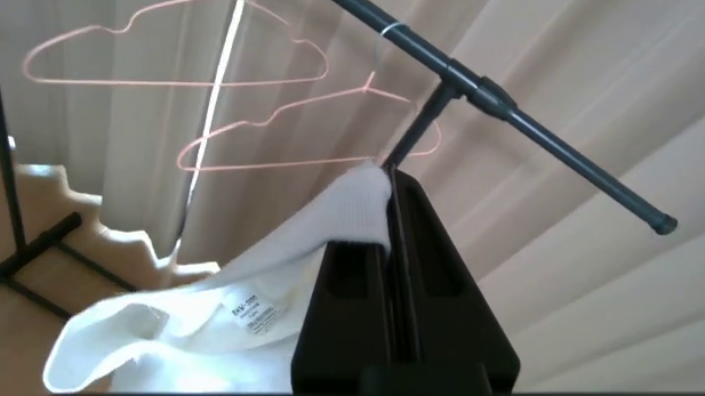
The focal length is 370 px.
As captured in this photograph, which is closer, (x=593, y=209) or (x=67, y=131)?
(x=593, y=209)

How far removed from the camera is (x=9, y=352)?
3.284 ft

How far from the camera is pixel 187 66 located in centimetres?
85.1

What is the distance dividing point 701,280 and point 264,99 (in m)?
0.980

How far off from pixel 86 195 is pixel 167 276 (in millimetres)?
431

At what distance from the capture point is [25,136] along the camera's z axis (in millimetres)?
1235

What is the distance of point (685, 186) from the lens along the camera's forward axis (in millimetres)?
636

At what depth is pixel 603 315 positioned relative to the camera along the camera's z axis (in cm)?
87.4

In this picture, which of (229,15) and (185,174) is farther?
(185,174)

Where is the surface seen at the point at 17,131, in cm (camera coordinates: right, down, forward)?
(-111.2, -22.1, 122.7)

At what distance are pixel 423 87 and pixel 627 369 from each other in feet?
2.958

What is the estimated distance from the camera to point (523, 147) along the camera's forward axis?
2.314 feet

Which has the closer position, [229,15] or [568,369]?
[229,15]

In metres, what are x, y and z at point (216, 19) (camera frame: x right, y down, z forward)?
(-0.276, -0.363, 0.753)

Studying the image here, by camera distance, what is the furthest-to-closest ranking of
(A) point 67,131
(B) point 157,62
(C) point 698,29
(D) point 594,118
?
(A) point 67,131 → (B) point 157,62 → (D) point 594,118 → (C) point 698,29

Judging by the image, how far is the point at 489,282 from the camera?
3.058 feet

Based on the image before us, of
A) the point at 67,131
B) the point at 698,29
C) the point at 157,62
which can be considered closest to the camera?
the point at 698,29

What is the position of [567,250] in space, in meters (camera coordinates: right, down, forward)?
(0.465, 0.114, 0.802)

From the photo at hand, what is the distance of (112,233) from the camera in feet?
4.342

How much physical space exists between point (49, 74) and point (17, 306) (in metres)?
0.672

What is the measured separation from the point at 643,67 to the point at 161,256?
4.673ft

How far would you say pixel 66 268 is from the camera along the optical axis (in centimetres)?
118.8

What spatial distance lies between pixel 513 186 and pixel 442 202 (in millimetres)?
156
